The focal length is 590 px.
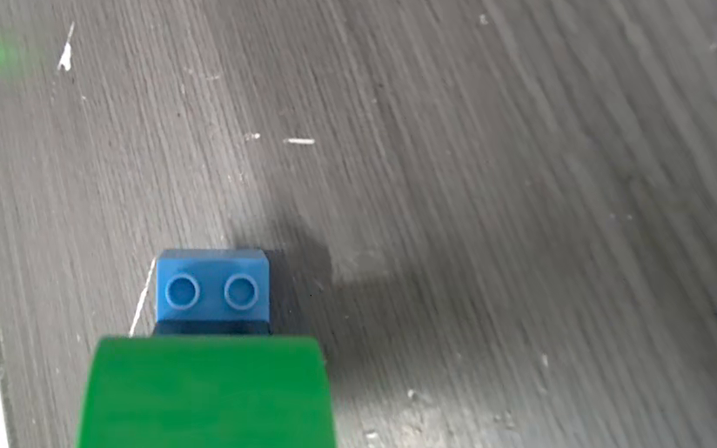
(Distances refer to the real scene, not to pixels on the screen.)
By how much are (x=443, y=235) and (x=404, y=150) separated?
22mm

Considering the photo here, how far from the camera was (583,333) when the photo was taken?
0.466 feet

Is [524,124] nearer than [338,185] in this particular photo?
Yes

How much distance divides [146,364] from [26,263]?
0.22m

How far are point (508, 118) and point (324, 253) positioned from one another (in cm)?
5.9

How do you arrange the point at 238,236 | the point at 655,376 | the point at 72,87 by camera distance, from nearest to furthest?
the point at 655,376 < the point at 238,236 < the point at 72,87

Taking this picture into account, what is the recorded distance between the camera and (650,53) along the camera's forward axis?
131 millimetres

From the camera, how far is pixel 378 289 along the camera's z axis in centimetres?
16.4

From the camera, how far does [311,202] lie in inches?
6.77

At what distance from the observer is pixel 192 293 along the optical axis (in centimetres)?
15.6

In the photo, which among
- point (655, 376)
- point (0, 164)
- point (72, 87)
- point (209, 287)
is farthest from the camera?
point (0, 164)

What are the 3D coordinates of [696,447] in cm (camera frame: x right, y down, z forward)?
(6.1, 3.8, 13.5)

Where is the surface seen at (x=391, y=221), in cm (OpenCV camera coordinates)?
(0.7, -0.1, 16.1)

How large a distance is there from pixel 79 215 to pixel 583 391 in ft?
0.61

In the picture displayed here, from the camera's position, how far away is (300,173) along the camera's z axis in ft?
0.57

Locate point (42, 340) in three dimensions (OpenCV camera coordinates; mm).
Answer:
(-144, 51, 249)

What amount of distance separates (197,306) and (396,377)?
0.06 metres

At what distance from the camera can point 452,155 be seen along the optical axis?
152mm

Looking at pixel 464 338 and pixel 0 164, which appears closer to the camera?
pixel 464 338

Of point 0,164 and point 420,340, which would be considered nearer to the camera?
point 420,340

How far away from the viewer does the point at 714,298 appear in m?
0.13

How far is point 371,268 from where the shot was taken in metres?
0.17

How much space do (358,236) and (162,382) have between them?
95 mm
